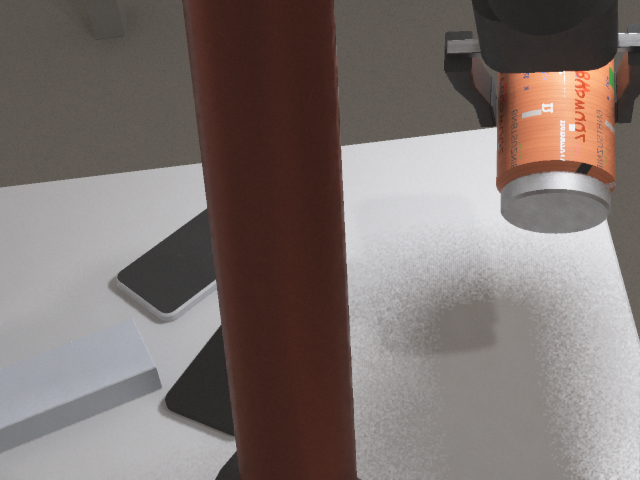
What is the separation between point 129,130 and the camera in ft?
8.301

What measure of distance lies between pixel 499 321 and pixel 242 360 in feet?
1.308

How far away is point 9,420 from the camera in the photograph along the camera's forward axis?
3.511 feet

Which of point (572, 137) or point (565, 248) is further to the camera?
point (565, 248)

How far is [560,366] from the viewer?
1.078 metres

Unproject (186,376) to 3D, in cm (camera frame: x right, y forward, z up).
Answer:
(-9.8, 110.2, -10.0)

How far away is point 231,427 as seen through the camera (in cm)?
106.3

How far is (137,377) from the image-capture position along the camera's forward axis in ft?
3.574

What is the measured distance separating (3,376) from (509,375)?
1.209 ft

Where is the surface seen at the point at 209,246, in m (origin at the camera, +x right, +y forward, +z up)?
(-0.088, 1.196, -0.005)

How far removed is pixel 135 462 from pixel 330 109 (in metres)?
0.465

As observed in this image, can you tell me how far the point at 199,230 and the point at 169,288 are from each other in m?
0.065

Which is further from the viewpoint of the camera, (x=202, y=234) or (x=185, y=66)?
(x=185, y=66)

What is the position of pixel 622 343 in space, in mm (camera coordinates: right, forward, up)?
(219, 1087, -75)

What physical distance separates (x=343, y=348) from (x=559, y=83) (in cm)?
27.4

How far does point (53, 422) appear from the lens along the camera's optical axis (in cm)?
108.4

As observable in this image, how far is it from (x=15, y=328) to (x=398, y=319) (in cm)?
29.9

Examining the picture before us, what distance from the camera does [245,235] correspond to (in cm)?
69.8

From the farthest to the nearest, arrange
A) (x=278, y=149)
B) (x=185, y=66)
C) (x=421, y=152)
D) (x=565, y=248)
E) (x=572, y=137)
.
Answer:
1. (x=185, y=66)
2. (x=421, y=152)
3. (x=565, y=248)
4. (x=572, y=137)
5. (x=278, y=149)

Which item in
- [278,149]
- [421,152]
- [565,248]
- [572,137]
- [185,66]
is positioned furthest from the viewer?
[185,66]

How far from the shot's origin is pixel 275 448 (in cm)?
78.6

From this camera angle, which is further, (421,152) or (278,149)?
(421,152)

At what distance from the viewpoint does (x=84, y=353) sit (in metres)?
1.108
